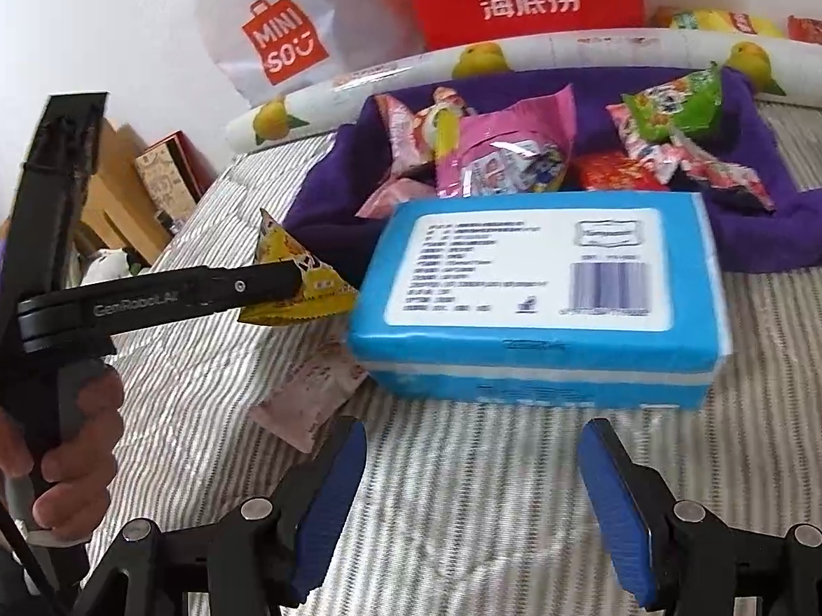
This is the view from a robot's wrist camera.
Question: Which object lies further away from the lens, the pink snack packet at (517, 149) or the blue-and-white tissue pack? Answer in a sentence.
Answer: Checking the pink snack packet at (517, 149) against the blue-and-white tissue pack, the farther from the camera turns out to be the pink snack packet.

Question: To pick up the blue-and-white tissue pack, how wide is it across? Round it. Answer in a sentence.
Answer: Edge to edge, the blue-and-white tissue pack spans 0.10 metres.

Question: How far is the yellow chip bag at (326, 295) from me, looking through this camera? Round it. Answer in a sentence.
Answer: From the viewpoint of this photo, the yellow chip bag at (326, 295) is 0.22 metres away.

